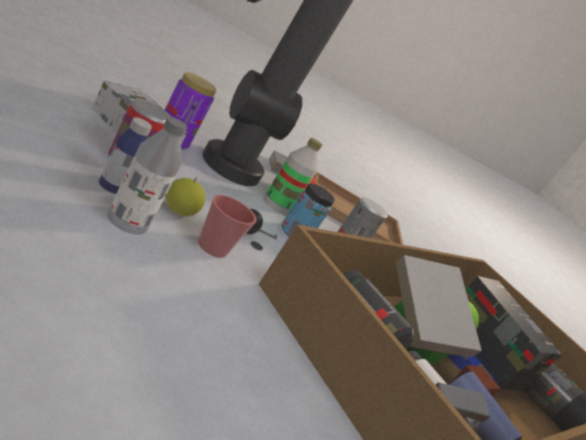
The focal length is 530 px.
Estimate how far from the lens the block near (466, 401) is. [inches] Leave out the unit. 27.4
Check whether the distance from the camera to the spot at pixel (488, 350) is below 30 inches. no
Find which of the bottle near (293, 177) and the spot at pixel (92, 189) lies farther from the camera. bottle near (293, 177)
